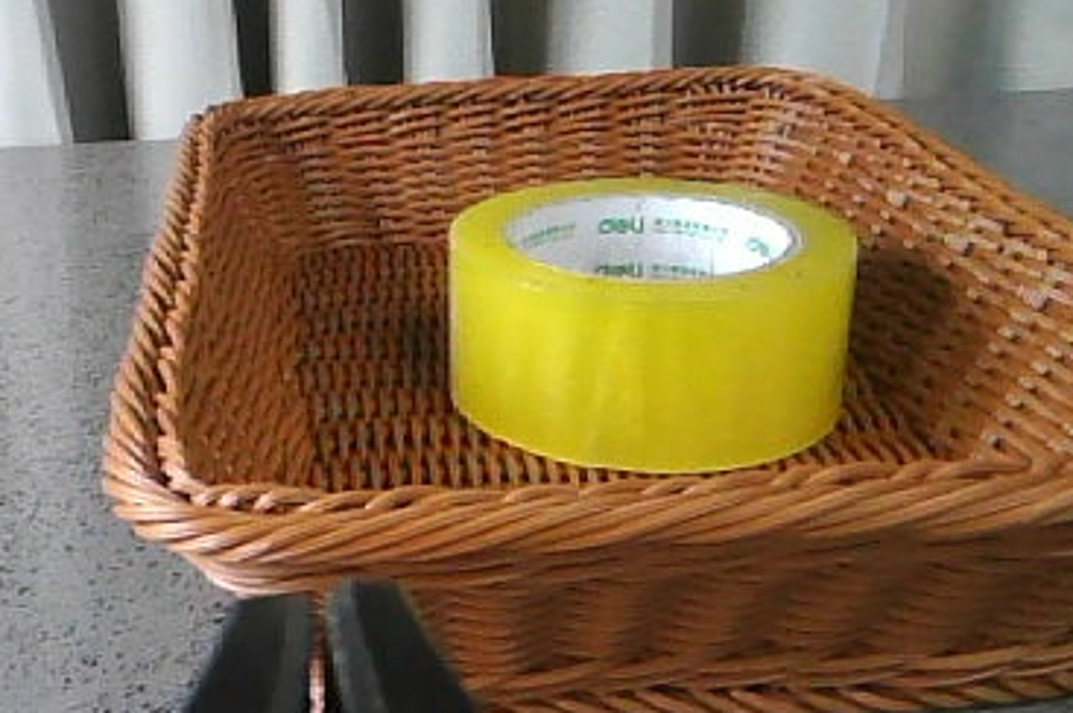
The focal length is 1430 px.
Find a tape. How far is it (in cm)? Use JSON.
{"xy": [644, 322], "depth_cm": 35.8}
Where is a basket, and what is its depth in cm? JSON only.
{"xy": [1053, 439], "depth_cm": 34.8}
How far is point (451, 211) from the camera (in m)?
0.55
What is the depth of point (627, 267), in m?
0.44
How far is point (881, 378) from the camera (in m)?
0.43
